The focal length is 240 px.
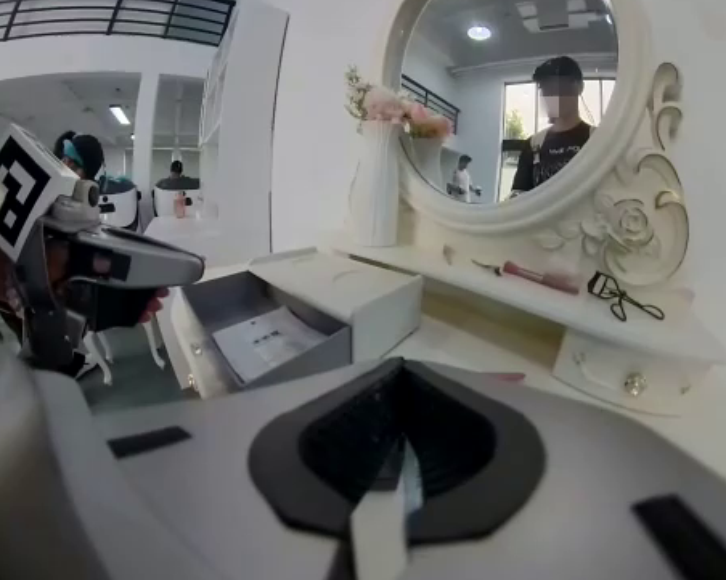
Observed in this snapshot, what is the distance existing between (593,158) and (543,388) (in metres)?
0.296

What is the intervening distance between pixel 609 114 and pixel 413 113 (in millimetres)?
321

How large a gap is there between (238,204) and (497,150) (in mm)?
1093

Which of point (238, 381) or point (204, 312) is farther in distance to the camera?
point (204, 312)

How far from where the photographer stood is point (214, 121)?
994 mm

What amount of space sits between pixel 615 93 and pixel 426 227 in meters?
0.382

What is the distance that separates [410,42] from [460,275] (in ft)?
1.813

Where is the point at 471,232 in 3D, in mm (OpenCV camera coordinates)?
(181, -95, 372)

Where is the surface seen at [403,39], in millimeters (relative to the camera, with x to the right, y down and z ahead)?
(67, -564, 370)

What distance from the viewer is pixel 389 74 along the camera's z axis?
41.3 cm

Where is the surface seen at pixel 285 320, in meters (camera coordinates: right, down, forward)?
(-0.111, 0.044, 0.352)

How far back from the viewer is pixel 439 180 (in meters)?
0.450

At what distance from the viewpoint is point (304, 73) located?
27.55 inches

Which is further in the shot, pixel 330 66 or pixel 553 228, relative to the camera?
pixel 330 66

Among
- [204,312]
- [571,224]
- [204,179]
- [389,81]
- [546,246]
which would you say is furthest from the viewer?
[204,179]

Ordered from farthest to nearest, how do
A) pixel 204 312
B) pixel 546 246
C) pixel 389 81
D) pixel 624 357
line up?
pixel 389 81, pixel 204 312, pixel 546 246, pixel 624 357

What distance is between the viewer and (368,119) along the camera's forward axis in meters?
0.371

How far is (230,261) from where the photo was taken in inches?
44.06

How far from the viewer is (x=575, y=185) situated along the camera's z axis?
0.731 feet

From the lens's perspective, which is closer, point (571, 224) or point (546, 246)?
point (571, 224)

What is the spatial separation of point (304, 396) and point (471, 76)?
540mm

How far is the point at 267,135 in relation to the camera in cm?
98.9

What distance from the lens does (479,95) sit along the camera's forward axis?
0.322 metres
